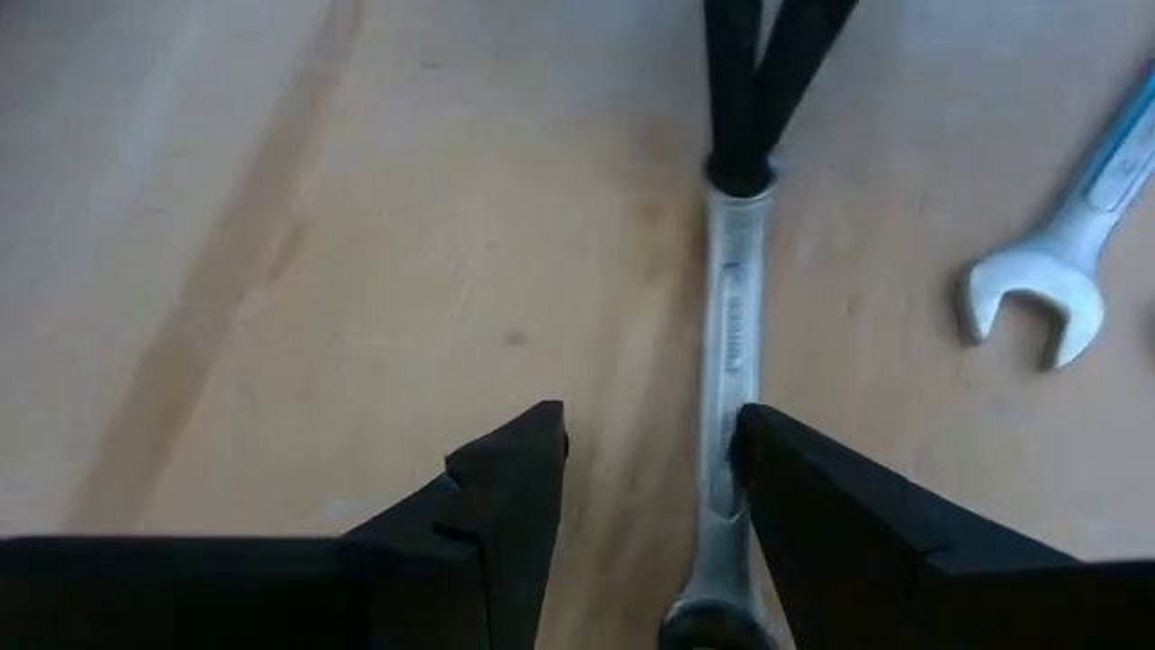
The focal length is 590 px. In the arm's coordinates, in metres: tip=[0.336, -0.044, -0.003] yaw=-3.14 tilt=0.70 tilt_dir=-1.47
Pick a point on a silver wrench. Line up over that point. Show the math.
Silver wrench: at (731, 307)
Where the gripper would land: (636, 435)
Offset right in the picture ≈ 0.020 m
Offset up in the picture ≈ 0.025 m
Picture right, in the arm's axes = (cos(yaw), sin(yaw)) = (cos(-3.14), sin(-3.14)) = (-1.000, -0.002)
Picture up, in the arm's axes = (-sin(yaw), cos(yaw)) = (0.002, -1.000)
Move = offset right · picture right + offset up · picture up = 0.020 · (-1.000, -0.002) + 0.025 · (0.002, -1.000) = (-0.020, -0.025) m
Target = tip + move = (0.336, -0.044) + (-0.020, -0.025) = (0.316, -0.069) m
Length of the move = √((-0.020)² + (-0.025)²) = 0.032 m
Lined up before the move (within 0.02 m)? 0.032 ≥ 0.02, so no
